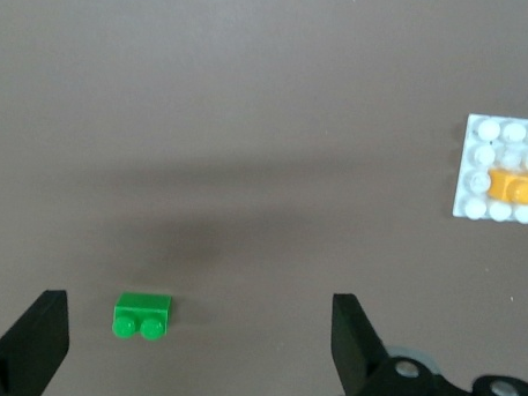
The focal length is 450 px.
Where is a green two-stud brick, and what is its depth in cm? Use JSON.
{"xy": [142, 314], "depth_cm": 52.0}
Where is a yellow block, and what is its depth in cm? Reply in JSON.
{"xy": [525, 188], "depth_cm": 50.5}
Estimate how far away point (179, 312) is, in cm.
56.7
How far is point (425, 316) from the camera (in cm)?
57.7
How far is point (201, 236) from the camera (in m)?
0.553
